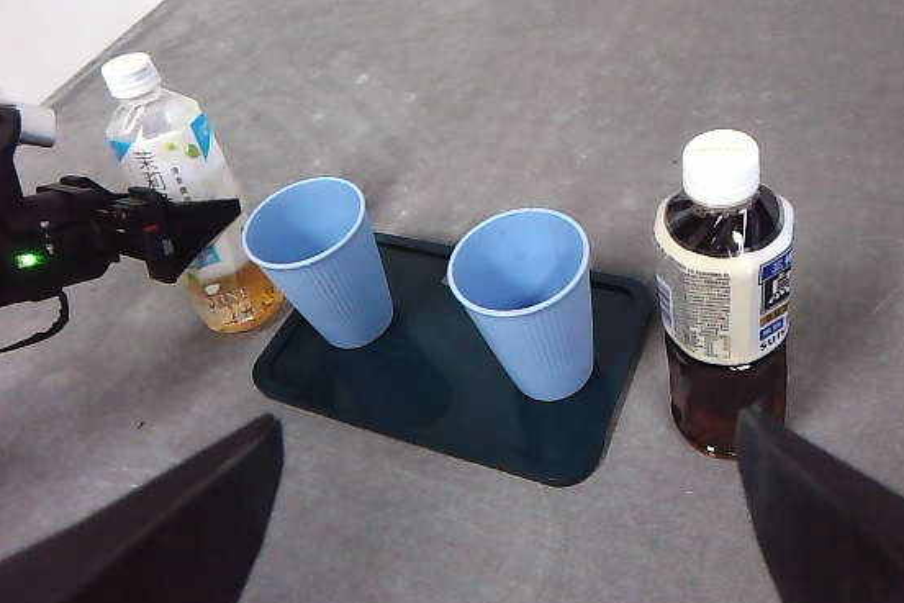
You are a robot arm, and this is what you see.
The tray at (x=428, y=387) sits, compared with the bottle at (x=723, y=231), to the left in the photo.
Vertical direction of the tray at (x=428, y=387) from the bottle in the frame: down
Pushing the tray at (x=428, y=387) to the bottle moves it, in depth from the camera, closer
